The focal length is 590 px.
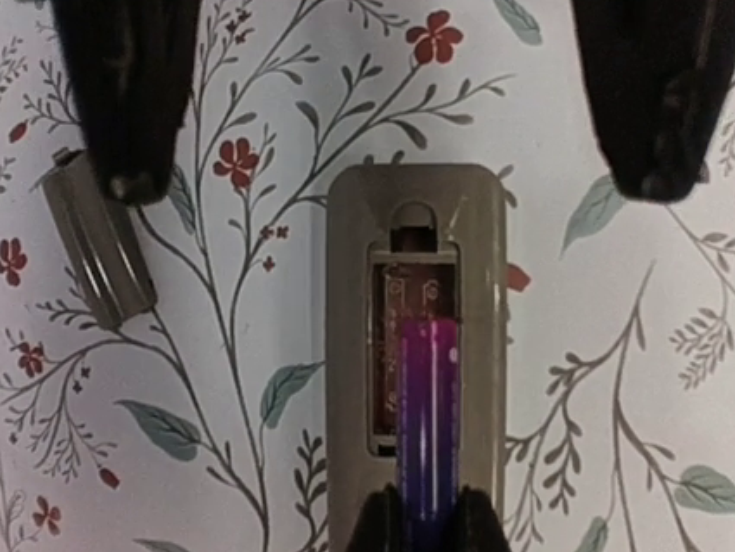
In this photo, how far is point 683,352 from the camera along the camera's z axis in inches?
6.31

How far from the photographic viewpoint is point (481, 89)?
17.2 centimetres

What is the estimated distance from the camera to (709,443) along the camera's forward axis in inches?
6.22

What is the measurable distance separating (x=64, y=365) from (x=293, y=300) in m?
0.087

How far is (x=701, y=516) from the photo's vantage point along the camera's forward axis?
157mm

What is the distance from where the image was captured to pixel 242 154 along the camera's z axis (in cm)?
18.1

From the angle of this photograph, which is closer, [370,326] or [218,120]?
[370,326]

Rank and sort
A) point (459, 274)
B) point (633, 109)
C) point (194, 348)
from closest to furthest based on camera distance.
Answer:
point (633, 109)
point (459, 274)
point (194, 348)

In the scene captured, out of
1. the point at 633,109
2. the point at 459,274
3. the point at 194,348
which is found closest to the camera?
the point at 633,109

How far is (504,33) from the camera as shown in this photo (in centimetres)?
17.1

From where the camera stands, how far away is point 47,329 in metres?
0.188

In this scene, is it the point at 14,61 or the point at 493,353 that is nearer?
the point at 493,353

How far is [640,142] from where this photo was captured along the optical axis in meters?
0.061

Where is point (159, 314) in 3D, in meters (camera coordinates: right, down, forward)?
(-0.067, 0.013, 0.182)

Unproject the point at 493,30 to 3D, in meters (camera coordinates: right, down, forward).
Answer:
(0.039, -0.077, 0.172)

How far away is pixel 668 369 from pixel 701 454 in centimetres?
3.1

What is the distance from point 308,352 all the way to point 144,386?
0.188 ft

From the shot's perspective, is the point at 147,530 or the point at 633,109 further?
the point at 147,530

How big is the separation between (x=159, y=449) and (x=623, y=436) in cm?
14.5

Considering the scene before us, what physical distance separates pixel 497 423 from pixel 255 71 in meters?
0.130

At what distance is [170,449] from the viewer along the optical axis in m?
0.180

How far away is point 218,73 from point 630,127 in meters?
0.153

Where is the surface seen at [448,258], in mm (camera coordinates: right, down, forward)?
(21, -4, 150)
